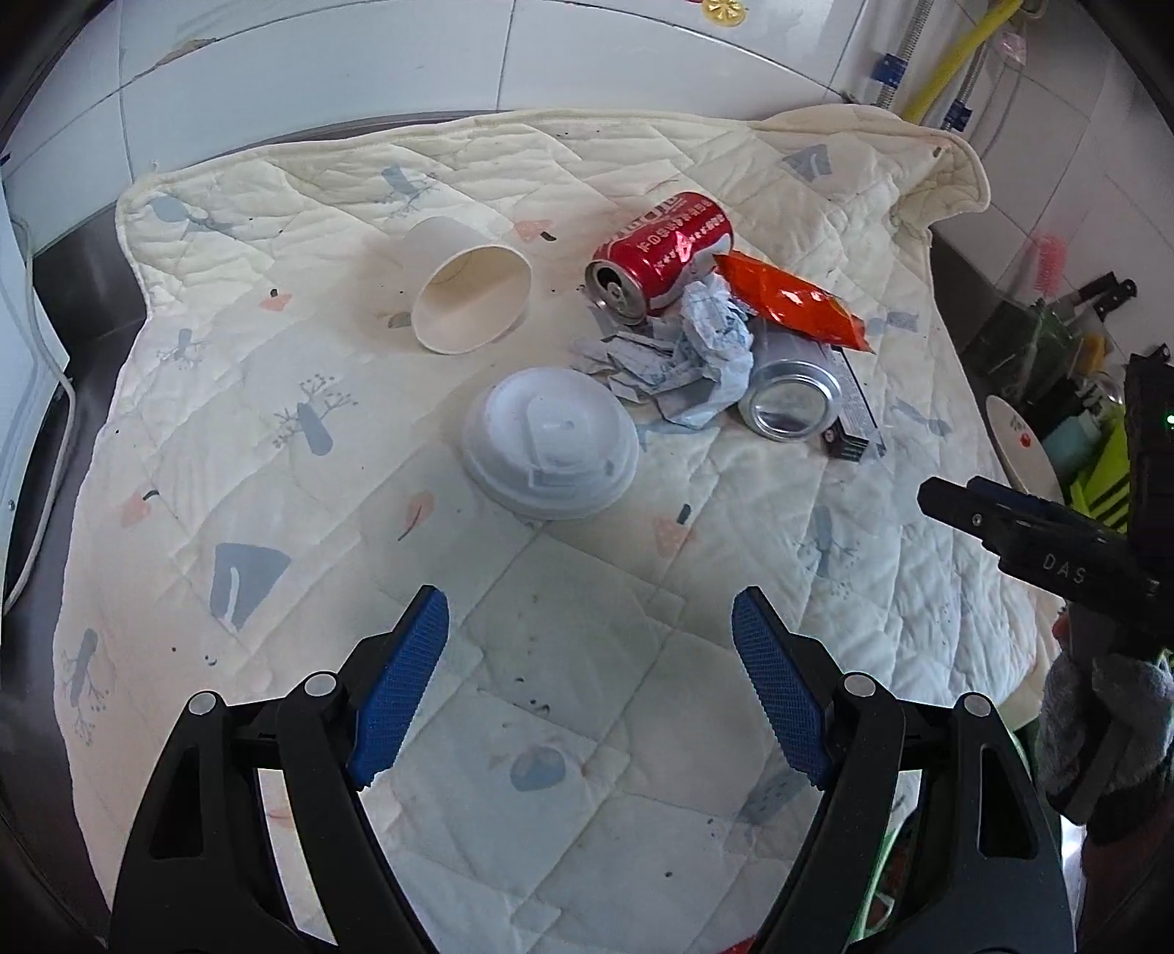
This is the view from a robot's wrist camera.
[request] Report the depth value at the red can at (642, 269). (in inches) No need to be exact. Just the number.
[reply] 10
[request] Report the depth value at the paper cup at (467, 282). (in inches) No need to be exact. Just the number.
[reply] 11
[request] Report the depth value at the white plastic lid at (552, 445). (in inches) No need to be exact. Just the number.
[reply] 9
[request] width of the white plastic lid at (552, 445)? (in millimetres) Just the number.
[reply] 91
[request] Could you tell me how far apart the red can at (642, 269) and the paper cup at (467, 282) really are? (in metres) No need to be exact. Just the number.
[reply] 0.12
